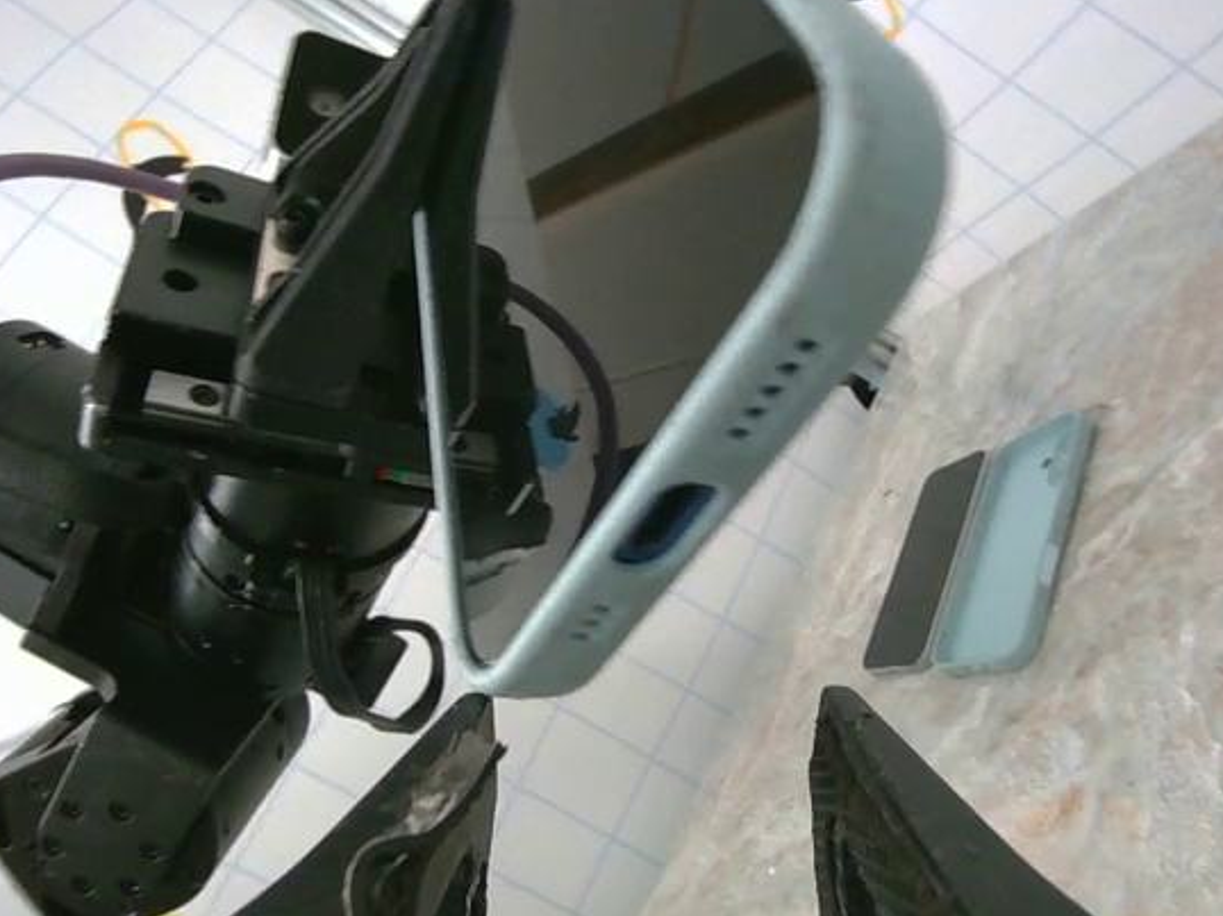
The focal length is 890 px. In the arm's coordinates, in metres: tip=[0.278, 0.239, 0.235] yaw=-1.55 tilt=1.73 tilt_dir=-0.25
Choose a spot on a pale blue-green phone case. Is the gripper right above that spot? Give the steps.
Pale blue-green phone case: pixel (855, 298)
Where the gripper would land: (657, 737)
Offset right in the image ≈ 0.047 m
Offset up in the image ≈ -0.025 m (as if seen from straight overhead; perspective puts the point's pixel above the landing spot)
Image right, in the arm's axes = (cos(yaw), sin(yaw)) = (cos(-1.55), sin(-1.55)) = (0.021, -1.000)
Image up, in the arm's axes = (-sin(yaw), cos(yaw)) = (1.000, 0.021)
Move = offset right × image right + offset up × image up = 0.047 × (0.021, -1.000) + (-0.025) × (1.000, 0.021) = (-0.024, -0.048) m
Goal = tip + move = (0.278, 0.239) + (-0.024, -0.048) = (0.254, 0.191) m
Distance to move = √((-0.024)² + (-0.048)²) = 0.054 m
Lined up (within 0.02 m)? 0.054 ≥ 0.02, so no
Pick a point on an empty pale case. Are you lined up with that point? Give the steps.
Empty pale case: pixel (1017, 546)
Where the gripper would land: (657, 737)
Offset right in the image ≈ 0.023 m
Offset up in the image ≈ 0.378 m
Image right, in the arm's axes = (cos(yaw), sin(yaw)) = (cos(-1.55), sin(-1.55)) = (0.021, -1.000)
Image up, in the arm's axes = (-sin(yaw), cos(yaw)) = (1.000, 0.021)
Move = offset right × image right + offset up × image up = 0.023 × (0.021, -1.000) + 0.378 × (1.000, 0.021) = (0.378, -0.015) m
Goal = tip + move = (0.278, 0.239) + (0.378, -0.015) = (0.656, 0.224) m
Distance to move = √(0.378² + (-0.015)²) = 0.378 m
Lined up (within 0.02 m)? 0.378 ≥ 0.02, so no
